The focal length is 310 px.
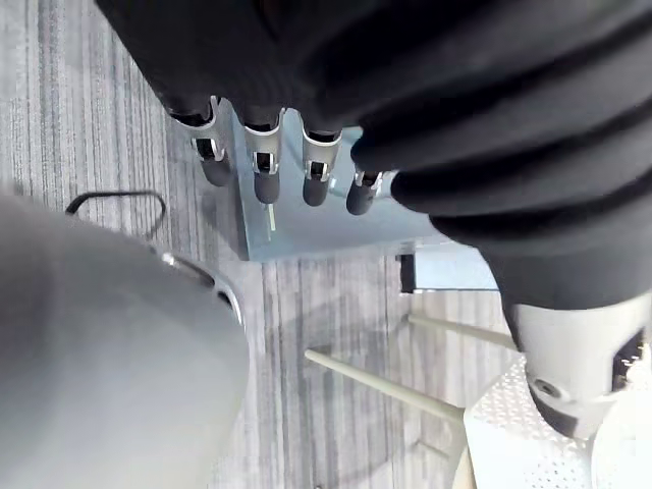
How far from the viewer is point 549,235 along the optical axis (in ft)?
0.241

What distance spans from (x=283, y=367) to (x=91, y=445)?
2.092 feet

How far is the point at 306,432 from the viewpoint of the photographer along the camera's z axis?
2.334 feet

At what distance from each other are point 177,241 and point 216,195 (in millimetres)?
119

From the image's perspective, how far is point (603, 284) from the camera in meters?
0.097

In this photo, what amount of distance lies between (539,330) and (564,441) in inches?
13.60

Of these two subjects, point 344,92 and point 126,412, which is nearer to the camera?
point 344,92

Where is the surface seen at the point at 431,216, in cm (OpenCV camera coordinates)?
(2.9, -1.1, 9.3)

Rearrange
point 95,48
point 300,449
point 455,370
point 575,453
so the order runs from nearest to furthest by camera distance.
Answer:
point 575,453, point 95,48, point 300,449, point 455,370

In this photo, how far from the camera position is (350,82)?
0.061 metres

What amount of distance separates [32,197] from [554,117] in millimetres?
636

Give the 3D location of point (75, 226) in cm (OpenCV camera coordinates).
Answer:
(-10.9, -1.2, 13.0)

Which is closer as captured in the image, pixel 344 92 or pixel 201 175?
pixel 344 92

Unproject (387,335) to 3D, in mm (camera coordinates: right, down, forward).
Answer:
(152, 233, 879)

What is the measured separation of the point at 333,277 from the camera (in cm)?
78.6

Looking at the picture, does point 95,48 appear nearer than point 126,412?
No

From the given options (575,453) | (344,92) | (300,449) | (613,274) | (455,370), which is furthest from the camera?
(455,370)

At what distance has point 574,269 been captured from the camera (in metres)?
0.093

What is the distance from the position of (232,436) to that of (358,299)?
417mm

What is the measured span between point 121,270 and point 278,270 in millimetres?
574

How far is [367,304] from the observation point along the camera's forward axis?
844mm

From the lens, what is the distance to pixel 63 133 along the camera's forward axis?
481 millimetres

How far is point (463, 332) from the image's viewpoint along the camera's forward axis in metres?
0.951
